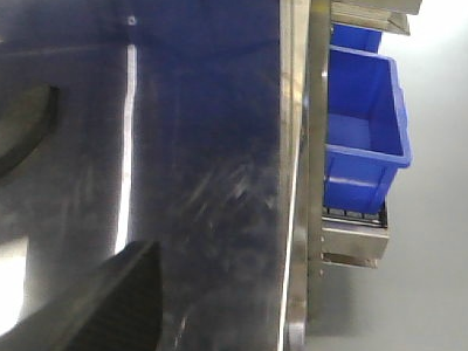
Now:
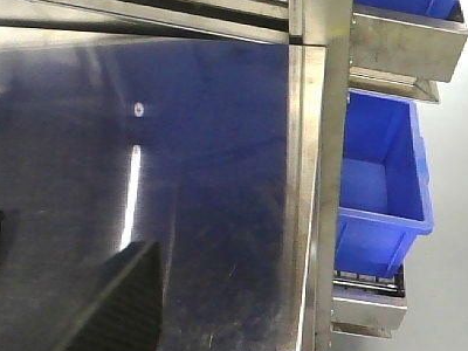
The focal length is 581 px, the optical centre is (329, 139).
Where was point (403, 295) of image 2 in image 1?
[385, 227]
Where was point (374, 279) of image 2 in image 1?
[360, 215]
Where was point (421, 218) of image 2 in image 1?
[401, 153]
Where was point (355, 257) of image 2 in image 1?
[342, 194]
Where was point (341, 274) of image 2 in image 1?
[329, 211]
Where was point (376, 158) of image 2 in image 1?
[360, 113]
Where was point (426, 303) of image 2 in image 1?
[408, 244]
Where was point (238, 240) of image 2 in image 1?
[244, 106]
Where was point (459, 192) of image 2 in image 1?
[438, 149]
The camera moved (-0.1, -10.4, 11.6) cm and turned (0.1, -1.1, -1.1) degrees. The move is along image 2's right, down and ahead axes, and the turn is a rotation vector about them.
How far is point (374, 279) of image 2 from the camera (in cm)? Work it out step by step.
Same point in image 1: (360, 215)
Lens distortion: small
With the camera's turn undone = (360, 215) rotated by (-0.1, 1.1, 1.1) degrees = (370, 217)
Parallax in y = 217 - 279 = -62 px
Pixels from centre = 217 - 139 = 78 px
Depth = (focal length × move down - pixels from centre × move ahead) / parallax = (581 × (-10.4) - 78 × 11.6) / (-62) = (-6042.4 - 904.8) / (-62) = -6947.2 / (-62) = 112.1 cm
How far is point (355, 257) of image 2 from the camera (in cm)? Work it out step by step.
Same point in image 1: (342, 194)
Lens distortion: small
With the camera's turn undone = (342, 194) rotated by (-0.1, 1.1, 1.1) degrees = (352, 195)
Parallax in y = 195 - 257 = -62 px
Pixels from centre = 195 - 139 = 56 px
Depth = (focal length × move down - pixels from centre × move ahead) / parallax = (581 × (-10.4) - 56 × 11.6) / (-62) = (-6042.4 - 649.6) / (-62) = -6692 / (-62) = 107.9 cm
